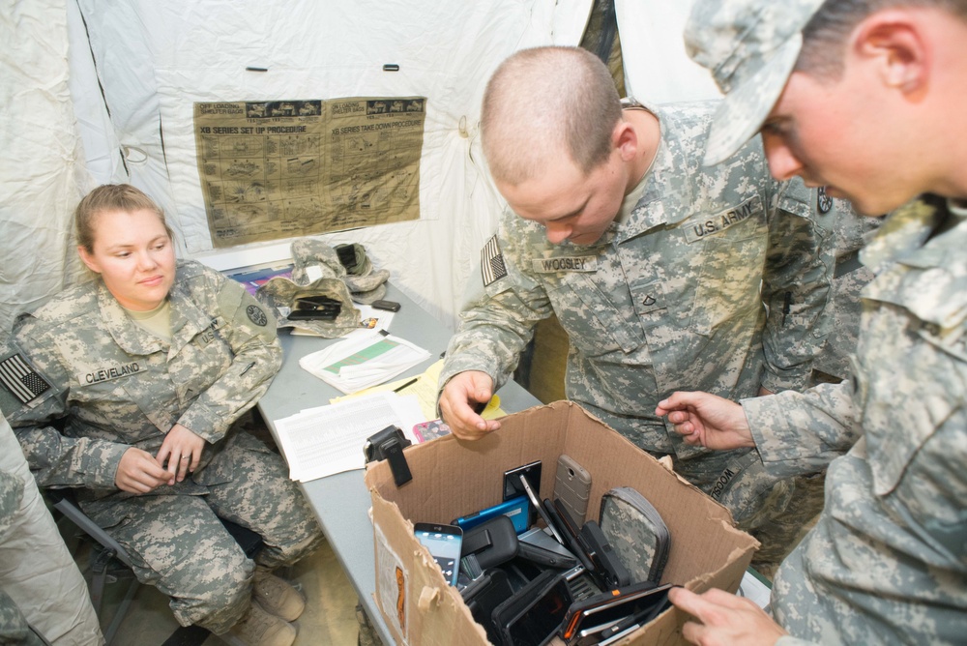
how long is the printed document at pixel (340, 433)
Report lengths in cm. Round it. 27 cm
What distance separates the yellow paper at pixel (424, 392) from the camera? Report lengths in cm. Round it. 134 cm
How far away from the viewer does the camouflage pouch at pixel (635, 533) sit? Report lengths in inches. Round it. 36 in
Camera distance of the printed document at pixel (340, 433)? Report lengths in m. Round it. 1.23 m
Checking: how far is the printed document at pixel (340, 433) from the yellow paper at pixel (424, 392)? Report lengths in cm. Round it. 20 cm
